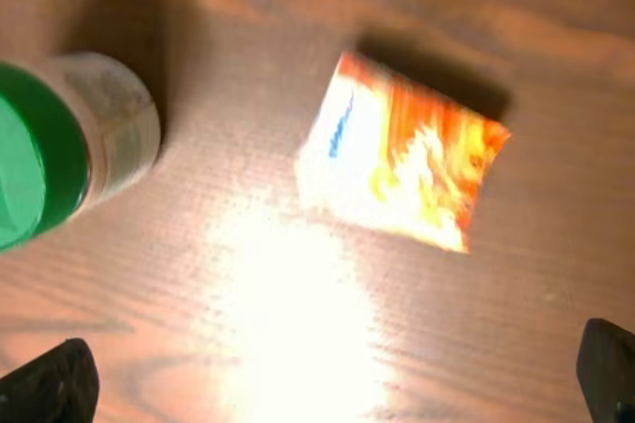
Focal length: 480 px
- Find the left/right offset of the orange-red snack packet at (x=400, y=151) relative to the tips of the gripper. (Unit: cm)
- right: 2.9 cm
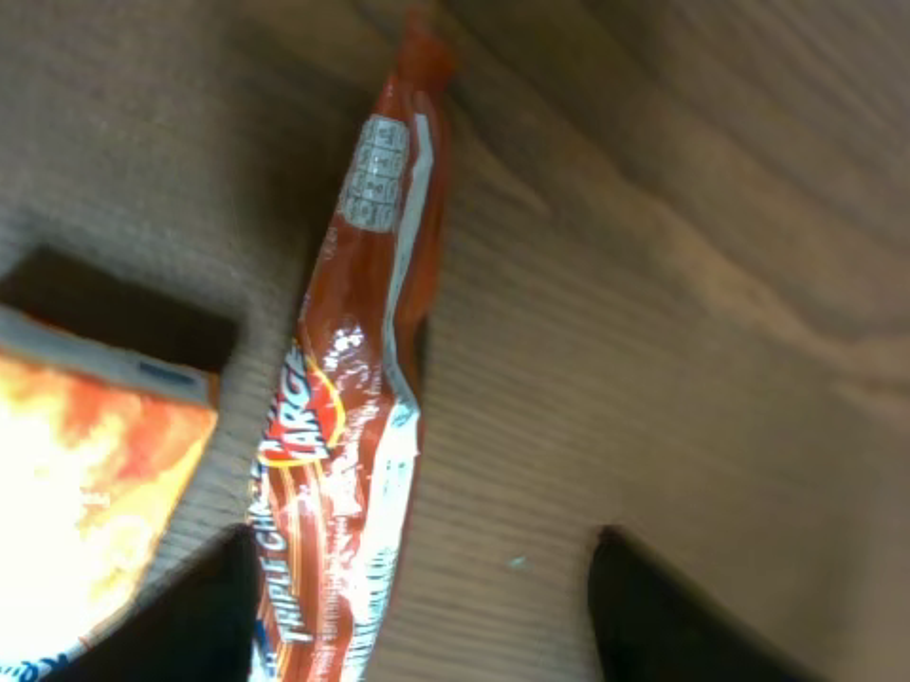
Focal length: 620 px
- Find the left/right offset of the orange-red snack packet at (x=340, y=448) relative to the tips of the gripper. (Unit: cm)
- left: 1.5 cm
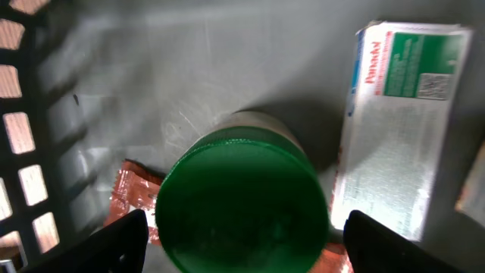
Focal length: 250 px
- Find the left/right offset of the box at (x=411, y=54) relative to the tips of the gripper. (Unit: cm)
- right: 9.1 cm
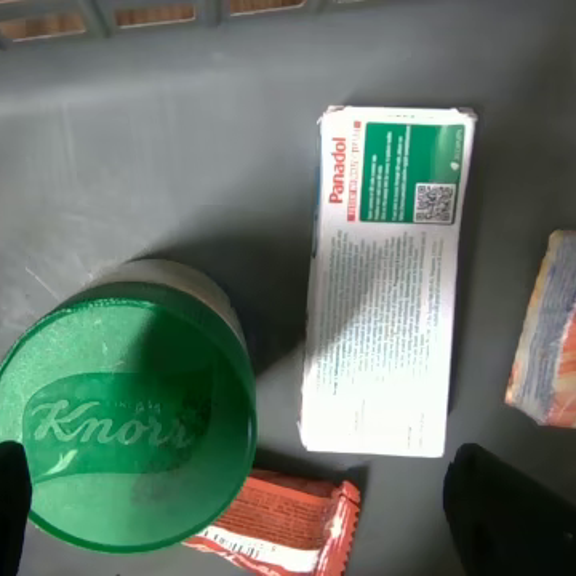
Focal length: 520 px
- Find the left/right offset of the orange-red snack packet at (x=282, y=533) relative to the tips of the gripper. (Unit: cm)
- right: 1.9 cm
